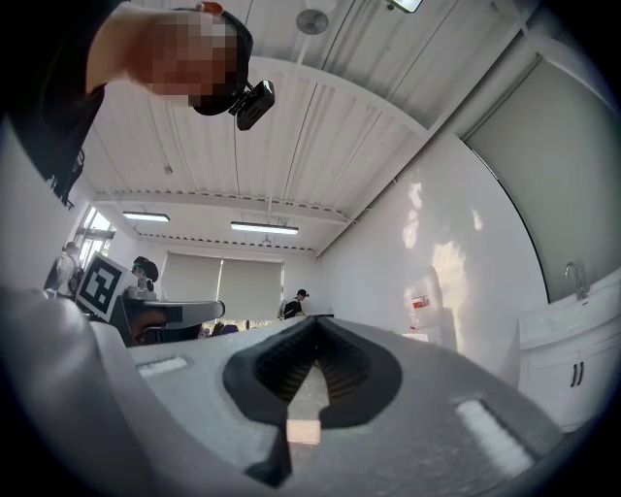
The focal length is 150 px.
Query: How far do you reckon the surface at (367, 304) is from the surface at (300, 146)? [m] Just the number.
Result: 2.55
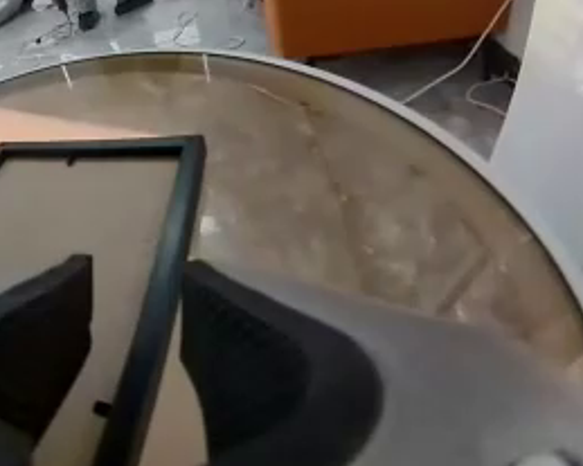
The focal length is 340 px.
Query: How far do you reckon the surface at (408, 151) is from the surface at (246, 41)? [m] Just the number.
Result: 1.23
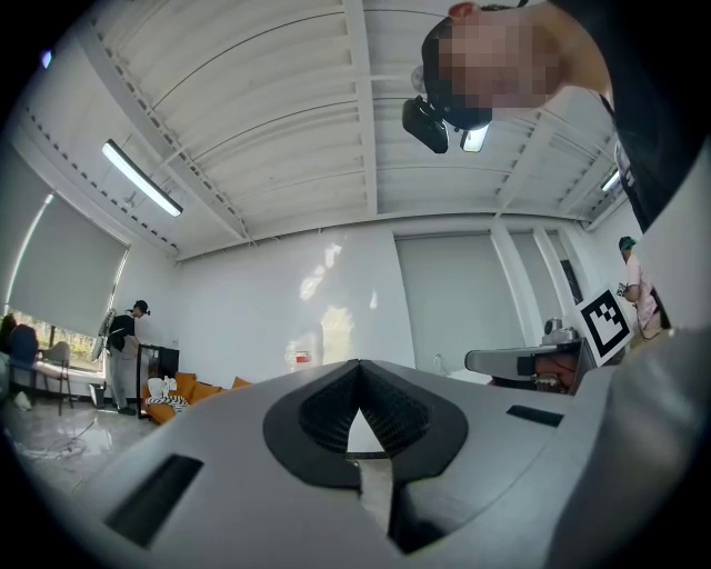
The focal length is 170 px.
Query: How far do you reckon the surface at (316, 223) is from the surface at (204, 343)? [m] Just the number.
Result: 2.41
